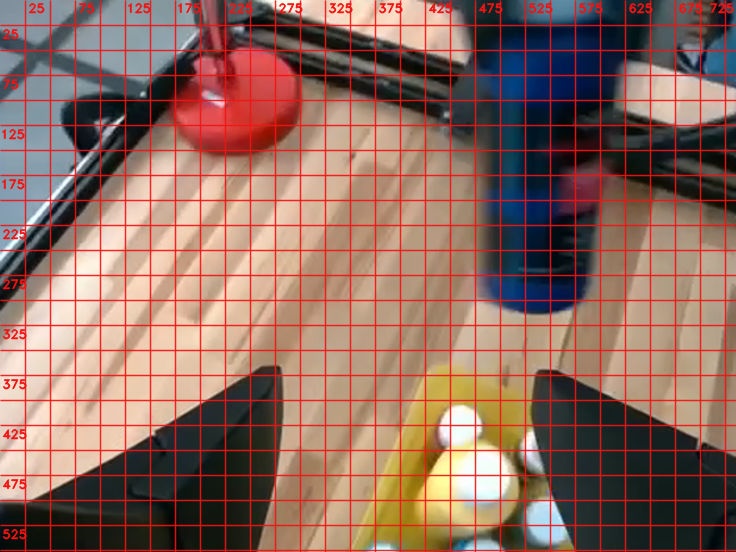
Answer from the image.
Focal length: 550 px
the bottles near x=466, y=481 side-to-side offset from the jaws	4.5 centimeters to the right
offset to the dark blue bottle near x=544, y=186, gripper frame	3.3 centimeters to the right; 3.9 centimeters up; 3.3 centimeters forward
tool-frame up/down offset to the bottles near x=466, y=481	12.8 centimeters down
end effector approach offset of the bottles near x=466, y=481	14.2 centimeters
